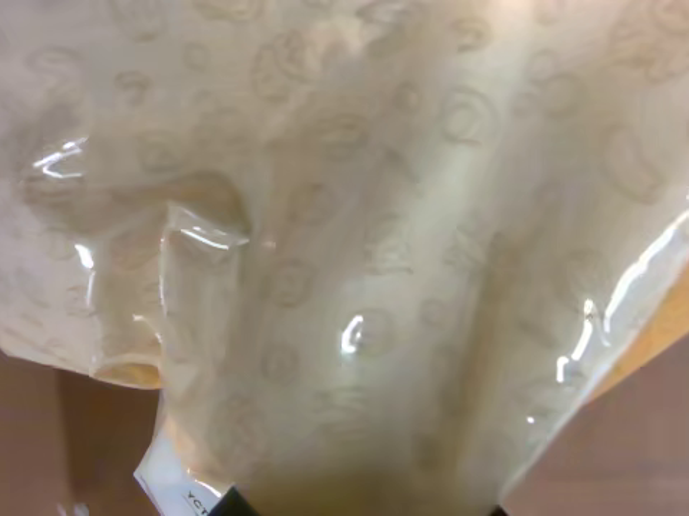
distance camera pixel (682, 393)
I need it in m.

Maybe 0.299 m.

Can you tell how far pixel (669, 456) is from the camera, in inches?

Roughly 11.8 in from the viewpoint.

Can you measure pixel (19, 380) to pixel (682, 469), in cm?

Straight line: 59.7 cm.

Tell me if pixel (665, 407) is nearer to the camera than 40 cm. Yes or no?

Yes.

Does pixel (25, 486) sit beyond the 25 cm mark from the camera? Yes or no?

Yes.

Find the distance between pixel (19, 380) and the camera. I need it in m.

0.496 m or so.

